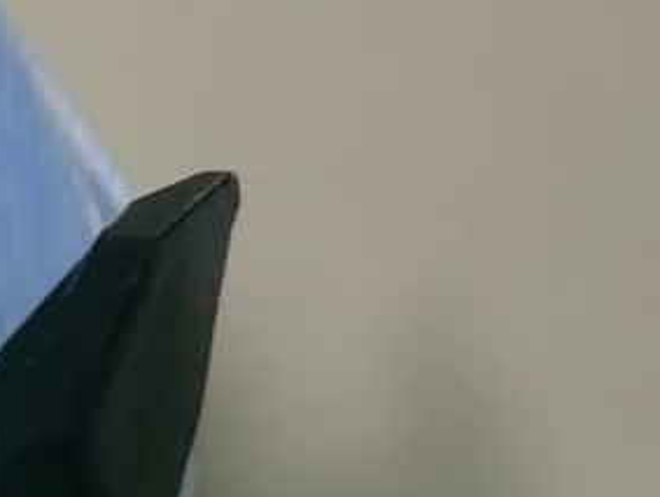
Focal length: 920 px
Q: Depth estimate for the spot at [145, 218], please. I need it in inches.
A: 4.2 inches
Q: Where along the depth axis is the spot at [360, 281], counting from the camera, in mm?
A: 260 millimetres
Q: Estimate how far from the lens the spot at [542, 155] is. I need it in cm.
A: 31.5 centimetres
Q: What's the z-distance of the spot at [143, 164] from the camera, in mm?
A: 232 millimetres
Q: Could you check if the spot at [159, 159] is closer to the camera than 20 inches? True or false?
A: true
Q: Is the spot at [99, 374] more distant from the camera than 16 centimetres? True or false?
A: false
